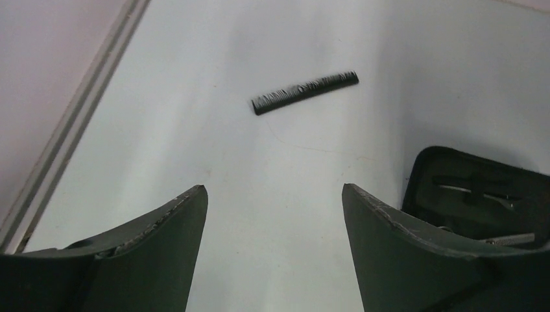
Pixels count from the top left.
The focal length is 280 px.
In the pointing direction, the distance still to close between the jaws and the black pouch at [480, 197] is 122 millimetres.
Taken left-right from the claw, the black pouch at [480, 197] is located 285 millimetres to the right.
